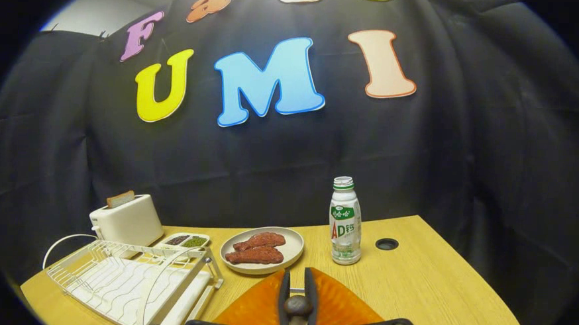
[request] Of the small two-part dish at pixel (186, 241) and the white drink bottle at pixel (345, 222), which lies nearer to the camera?
[reply] The white drink bottle
[request] Of the orange ribbed basket at pixel (343, 304) and the wooden table at pixel (439, 296), which lies nearer to the camera?
[reply] The orange ribbed basket
[request] Of the surface at (157, 84) and the white toaster at pixel (126, 220), which lies nearer to the camera?
[reply] The white toaster at pixel (126, 220)
[request] Of the surface at (168, 226) and the surface at (392, 290), which lies nearer to the camera?
[reply] The surface at (392, 290)
